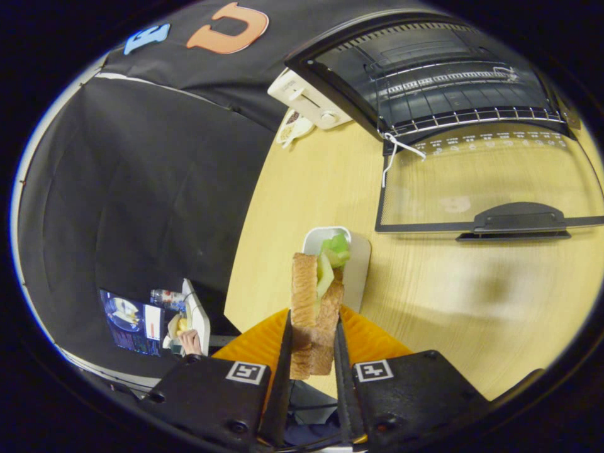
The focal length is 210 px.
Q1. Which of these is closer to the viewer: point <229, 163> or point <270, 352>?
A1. point <270, 352>

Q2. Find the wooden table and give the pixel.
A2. <308, 188>

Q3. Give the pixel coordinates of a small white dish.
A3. <358, 264>

